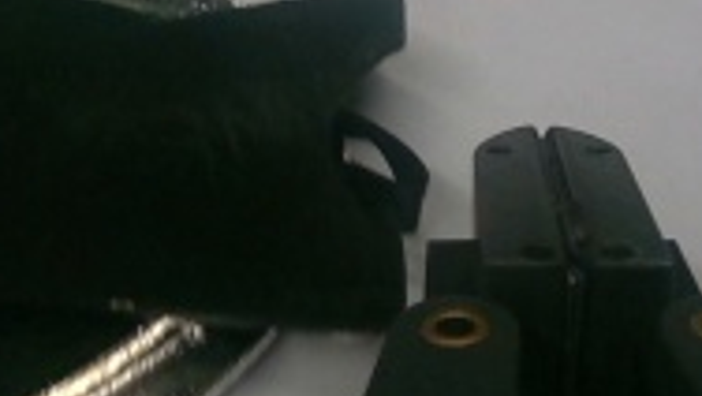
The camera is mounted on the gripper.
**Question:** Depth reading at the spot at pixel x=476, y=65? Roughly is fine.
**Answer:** 16 cm

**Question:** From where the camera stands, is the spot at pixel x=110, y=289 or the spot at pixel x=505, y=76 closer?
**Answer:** the spot at pixel x=110, y=289

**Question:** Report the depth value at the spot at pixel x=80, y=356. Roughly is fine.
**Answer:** 13 cm

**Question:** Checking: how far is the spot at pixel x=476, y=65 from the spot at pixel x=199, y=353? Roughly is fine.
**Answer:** 8 cm

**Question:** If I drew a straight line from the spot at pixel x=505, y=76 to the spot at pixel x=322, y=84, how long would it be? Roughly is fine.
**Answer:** 5 cm

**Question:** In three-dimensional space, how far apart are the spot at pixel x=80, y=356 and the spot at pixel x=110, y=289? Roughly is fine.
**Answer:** 1 cm

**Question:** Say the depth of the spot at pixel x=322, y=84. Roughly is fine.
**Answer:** 12 cm

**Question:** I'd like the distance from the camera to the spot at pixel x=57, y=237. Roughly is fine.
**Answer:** 14 cm

